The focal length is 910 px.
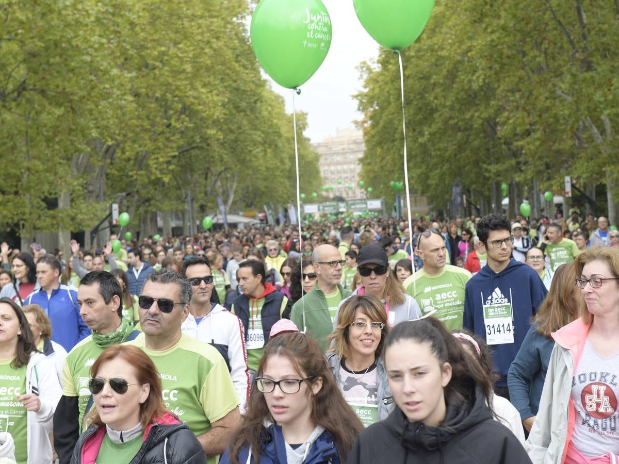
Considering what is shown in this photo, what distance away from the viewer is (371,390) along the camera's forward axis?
4.83 m

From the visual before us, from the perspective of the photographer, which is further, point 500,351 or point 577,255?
point 500,351

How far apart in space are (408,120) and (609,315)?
1397 inches

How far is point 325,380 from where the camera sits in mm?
3950

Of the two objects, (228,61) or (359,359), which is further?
(228,61)

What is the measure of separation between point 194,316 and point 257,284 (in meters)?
1.41

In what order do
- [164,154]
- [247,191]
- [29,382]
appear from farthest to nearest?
[247,191]
[164,154]
[29,382]

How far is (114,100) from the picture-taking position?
24.8 meters

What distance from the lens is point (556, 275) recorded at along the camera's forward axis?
204 inches

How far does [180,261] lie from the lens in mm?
16368

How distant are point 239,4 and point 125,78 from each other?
1757 cm

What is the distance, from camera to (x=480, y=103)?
36416 mm

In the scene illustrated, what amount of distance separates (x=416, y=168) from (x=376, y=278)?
35.2 m

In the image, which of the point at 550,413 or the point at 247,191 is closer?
the point at 550,413

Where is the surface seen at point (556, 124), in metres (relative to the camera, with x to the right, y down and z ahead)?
(7.05, -3.07, 26.04)

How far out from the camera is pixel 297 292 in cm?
984

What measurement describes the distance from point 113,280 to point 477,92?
108ft

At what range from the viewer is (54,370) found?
18.8 ft

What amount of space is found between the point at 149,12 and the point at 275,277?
22.7 m

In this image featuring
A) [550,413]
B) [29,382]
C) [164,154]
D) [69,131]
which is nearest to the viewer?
[550,413]

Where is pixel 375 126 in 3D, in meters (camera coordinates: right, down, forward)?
(3.30, -5.25, 45.29)

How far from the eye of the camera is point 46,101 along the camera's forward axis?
22388mm

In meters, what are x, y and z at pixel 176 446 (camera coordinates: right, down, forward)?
(-0.56, 0.91, 3.83)
